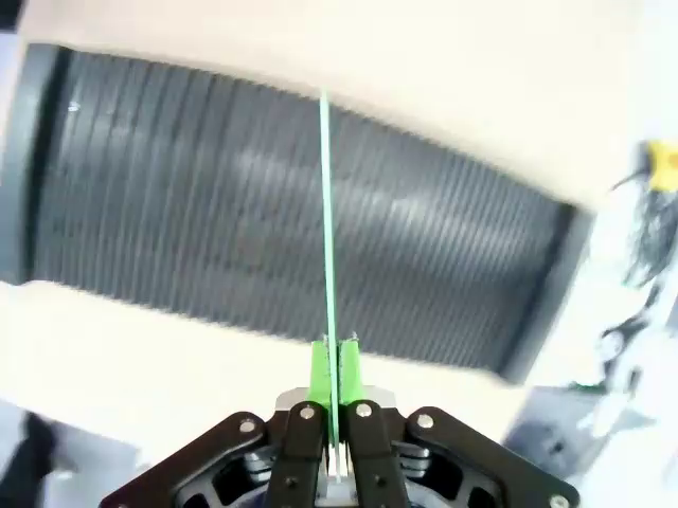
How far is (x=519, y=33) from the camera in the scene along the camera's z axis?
279mm

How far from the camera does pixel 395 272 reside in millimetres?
300

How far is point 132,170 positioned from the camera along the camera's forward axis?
237 millimetres

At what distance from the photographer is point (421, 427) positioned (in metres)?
0.10

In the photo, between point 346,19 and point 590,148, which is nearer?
point 346,19

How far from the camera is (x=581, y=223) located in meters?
0.29

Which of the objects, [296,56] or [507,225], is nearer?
[296,56]

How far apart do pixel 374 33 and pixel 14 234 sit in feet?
1.03

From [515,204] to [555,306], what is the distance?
0.349 ft

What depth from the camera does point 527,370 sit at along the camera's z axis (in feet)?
1.08

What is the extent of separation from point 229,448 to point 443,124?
11.15 inches

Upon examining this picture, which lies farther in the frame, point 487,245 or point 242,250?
point 487,245

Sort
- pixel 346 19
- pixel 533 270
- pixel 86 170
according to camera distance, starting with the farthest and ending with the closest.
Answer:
pixel 533 270
pixel 346 19
pixel 86 170

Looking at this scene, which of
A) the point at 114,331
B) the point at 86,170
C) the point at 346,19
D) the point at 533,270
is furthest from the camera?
the point at 533,270

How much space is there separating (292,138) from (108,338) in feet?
0.75

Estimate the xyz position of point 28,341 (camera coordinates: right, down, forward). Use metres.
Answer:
(-0.293, 0.077, 0.271)

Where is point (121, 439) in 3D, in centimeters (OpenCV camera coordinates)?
(-22.2, 18.4, 31.6)

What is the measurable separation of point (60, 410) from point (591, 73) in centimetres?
64.9

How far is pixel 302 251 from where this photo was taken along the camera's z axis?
0.28 meters

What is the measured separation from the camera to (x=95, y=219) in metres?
0.24

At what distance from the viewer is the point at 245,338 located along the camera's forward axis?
0.30 meters

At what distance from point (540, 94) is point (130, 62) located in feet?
1.14

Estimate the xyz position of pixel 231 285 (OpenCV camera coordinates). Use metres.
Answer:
(-0.080, 0.019, 0.277)
